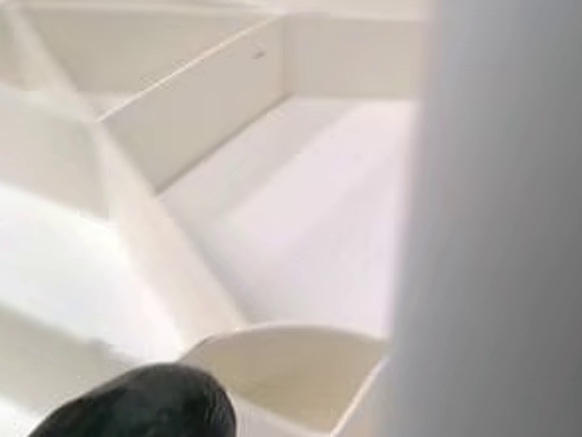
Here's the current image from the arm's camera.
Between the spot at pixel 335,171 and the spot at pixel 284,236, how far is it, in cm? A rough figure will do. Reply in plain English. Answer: It comes to 4 centimeters.
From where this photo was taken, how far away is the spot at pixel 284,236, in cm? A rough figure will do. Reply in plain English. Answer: I'd estimate 22 centimeters.
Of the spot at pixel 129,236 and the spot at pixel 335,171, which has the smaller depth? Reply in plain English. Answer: The spot at pixel 129,236 is in front.
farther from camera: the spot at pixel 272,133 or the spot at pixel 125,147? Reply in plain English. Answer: It's the spot at pixel 272,133.
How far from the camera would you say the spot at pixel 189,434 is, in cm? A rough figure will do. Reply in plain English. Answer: Roughly 8 centimeters.
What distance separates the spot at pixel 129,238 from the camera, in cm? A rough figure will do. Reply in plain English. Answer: Around 21 centimeters.
